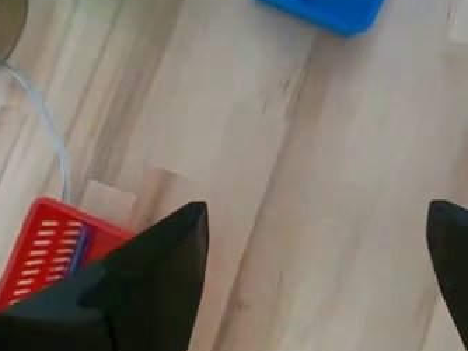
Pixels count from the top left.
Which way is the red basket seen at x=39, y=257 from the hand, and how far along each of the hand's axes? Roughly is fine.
18cm to the left; 12cm down; 17cm forward
